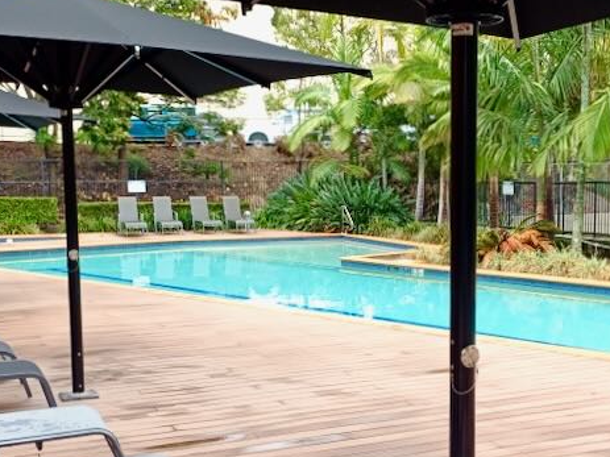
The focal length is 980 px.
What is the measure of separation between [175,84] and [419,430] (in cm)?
303

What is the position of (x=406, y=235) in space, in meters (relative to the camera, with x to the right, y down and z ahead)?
(2.11, 0.13, 20.30)

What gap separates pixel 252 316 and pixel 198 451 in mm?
4500

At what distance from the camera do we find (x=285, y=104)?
3441 cm

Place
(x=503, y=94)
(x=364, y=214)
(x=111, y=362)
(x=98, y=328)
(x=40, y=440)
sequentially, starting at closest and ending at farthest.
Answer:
(x=40, y=440) → (x=111, y=362) → (x=98, y=328) → (x=503, y=94) → (x=364, y=214)

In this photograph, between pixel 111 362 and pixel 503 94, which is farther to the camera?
pixel 503 94

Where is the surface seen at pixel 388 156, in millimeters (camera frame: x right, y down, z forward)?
(1887, -1633, 22247)

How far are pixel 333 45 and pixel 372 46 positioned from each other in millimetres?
1314

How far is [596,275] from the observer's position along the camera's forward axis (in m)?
13.1

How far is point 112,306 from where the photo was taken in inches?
401

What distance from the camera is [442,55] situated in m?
16.5

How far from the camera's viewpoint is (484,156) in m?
14.8

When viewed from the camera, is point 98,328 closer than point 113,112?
Yes

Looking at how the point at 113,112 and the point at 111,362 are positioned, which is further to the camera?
the point at 113,112

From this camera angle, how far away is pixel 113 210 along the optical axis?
2372 cm

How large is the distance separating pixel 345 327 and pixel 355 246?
11.9 metres

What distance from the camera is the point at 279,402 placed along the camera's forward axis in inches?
225

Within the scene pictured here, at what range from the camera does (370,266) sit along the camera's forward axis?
642 inches

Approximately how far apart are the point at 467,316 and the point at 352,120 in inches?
744

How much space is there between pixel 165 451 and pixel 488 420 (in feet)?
5.62

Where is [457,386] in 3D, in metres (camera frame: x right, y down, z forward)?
(0.38, 0.40, 2.42)

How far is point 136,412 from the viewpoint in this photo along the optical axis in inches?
217

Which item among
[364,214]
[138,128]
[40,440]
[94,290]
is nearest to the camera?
[40,440]
